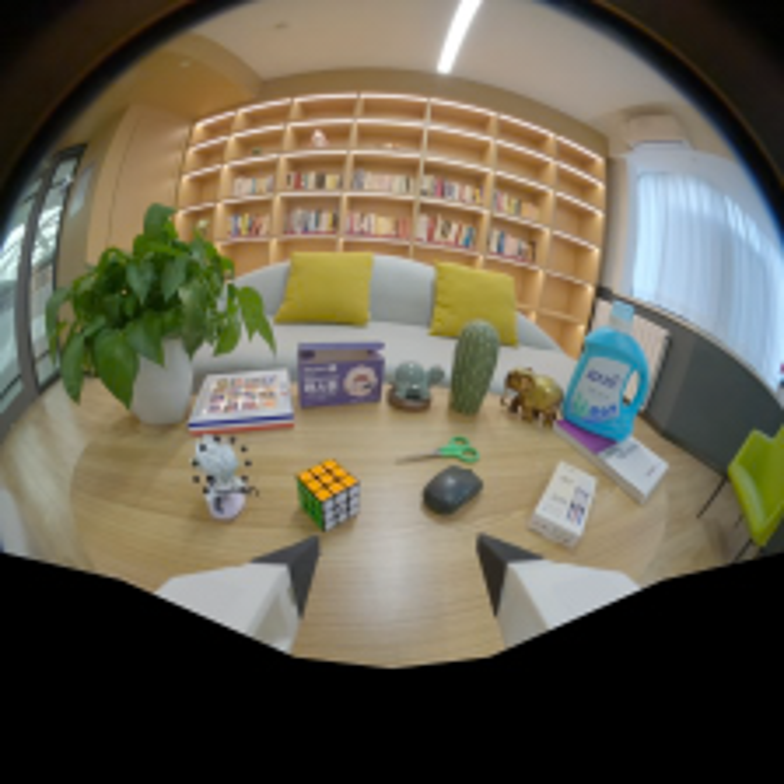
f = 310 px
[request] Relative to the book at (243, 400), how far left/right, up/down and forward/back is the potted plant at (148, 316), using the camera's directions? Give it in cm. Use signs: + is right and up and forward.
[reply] -6.8, 11.9, -19.6
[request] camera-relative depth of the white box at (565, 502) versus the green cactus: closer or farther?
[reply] closer
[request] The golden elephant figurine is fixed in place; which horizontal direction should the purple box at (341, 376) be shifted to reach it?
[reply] right
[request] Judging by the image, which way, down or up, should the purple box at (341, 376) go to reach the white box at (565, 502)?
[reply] down
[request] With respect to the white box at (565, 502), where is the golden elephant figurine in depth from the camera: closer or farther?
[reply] farther
